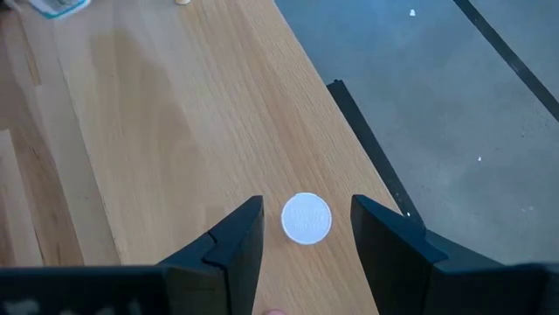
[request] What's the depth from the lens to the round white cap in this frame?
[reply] 14.5 centimeters.
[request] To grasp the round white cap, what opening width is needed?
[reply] 2.6 centimeters.
